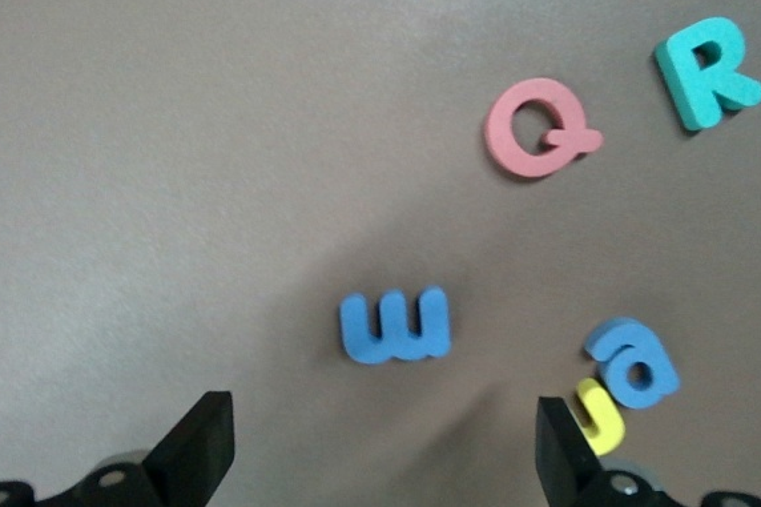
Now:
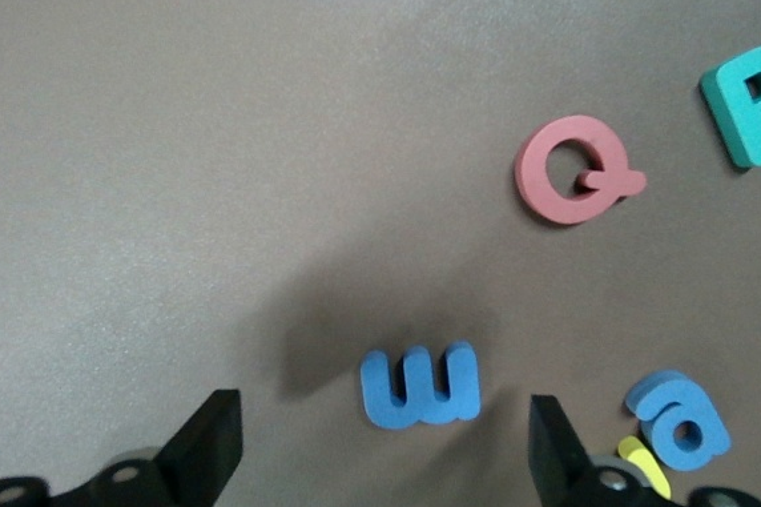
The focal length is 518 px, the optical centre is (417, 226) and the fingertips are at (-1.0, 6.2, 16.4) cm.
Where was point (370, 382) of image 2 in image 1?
[349, 320]
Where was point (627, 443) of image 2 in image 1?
[585, 384]
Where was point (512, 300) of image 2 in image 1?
[481, 248]
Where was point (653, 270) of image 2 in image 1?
[610, 224]
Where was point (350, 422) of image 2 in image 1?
[330, 360]
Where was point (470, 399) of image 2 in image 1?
[441, 338]
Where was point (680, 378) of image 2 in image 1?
[633, 323]
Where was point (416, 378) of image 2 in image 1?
[391, 318]
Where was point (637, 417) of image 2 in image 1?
[595, 359]
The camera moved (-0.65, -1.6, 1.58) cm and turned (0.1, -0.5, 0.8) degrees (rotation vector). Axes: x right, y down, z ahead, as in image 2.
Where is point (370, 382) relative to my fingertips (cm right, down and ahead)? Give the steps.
In image 1: (349, 320)
Lens distortion: small
Corrected for the turn = (349, 320) rotated by (-0.1, 0.5, -0.8) degrees = (355, 322)
Parallax in y = 322 − 382 = -60 px
Pixels from centre = 322 − 226 = 96 px
Depth = (focal length × move down − pixels from centre × move ahead) / parallax = (518 × (-1.6) − 96 × 1.58) / (-60) = (-828.8 − 151.68) / (-60) = -980.48 / (-60) = 16.3 cm
Right of the camera = (x − centre x) × depth / focal length = (370 − 417) × 16.3 / 518 = -1.5 cm
Down from the camera = (y − centre y) × depth / focal length = (382 − 226) × 16.3 / 518 = 4.9 cm
Offset = (right, down, depth) − fingertips = (-1.5, 4.9, 16.3) − (-1.0, 6.2, 16.4) = (-0.5, -1.3, -0.1) cm
Between the fingers? maybe
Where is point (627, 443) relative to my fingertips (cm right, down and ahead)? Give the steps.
In image 1: (585, 384)
Lens distortion: small
Corrected for the turn = (585, 384) rotated by (-0.1, 0.5, -0.8) degrees = (592, 383)
Parallax in y = 383 − 443 = -60 px
Pixels from centre = 383 − 226 = 157 px
Depth = (focal length × move down − pixels from centre × move ahead) / parallax = (518 × (-1.6) − 157 × 1.58) / (-60) = (-828.8 − 248.06) / (-60) = -1076.86 / (-60) = 17.9 cm
Right of the camera = (x − centre x) × depth / focal length = (627 − 417) × 17.9 / 518 = 7.3 cm
Down from the camera = (y − centre y) × depth / focal length = (443 − 226) × 17.9 / 518 = 7.5 cm
Offset = (right, down, depth) − fingertips = (7.3, 7.5, 17.9) − (-1.0, 6.2, 16.4) = (8.3, 1.3, 1.5) cm
Between the fingers? no
